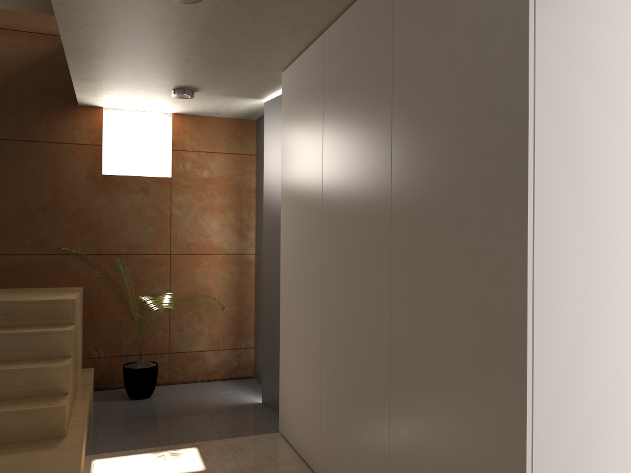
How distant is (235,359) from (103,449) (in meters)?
1.88

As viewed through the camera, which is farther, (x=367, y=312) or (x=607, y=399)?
(x=367, y=312)

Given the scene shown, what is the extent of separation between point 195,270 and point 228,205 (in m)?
0.70

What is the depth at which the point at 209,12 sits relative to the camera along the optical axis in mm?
2804

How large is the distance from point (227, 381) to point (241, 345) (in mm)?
357

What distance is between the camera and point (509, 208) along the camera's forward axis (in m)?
1.59

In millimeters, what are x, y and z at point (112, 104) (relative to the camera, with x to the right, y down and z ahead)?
(-1771, -1153, 4767)

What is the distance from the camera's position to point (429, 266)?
200 cm

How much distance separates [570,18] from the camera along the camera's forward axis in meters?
1.58

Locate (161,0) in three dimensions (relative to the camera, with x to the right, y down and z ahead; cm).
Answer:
(-76, -115, 268)

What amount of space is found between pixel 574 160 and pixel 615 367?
0.63 meters

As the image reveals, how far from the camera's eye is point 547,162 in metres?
1.55

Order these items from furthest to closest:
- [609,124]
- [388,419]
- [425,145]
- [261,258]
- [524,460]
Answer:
[261,258], [388,419], [425,145], [609,124], [524,460]

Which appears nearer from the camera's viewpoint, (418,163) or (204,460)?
(418,163)

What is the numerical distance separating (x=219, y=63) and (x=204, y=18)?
2.44 feet

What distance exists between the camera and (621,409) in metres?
1.65

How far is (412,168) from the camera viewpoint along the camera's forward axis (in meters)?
2.11

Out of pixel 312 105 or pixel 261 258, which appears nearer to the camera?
pixel 312 105

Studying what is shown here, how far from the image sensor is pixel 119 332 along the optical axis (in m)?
4.92

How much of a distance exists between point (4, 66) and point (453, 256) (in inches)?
173

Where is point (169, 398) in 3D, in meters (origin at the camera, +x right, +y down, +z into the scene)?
(-1.25, 1.38, 4.66)

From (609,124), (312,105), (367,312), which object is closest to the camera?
(609,124)

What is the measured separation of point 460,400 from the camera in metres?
1.81
